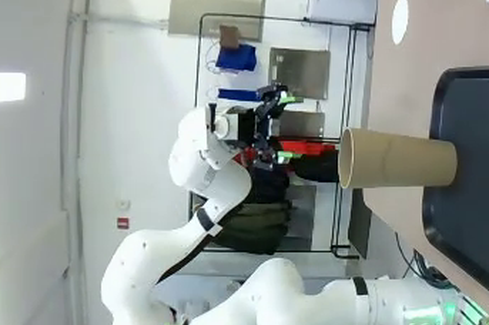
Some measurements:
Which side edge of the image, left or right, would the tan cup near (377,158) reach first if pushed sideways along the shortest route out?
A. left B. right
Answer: B. right
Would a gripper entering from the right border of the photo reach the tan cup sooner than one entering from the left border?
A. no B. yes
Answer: B. yes
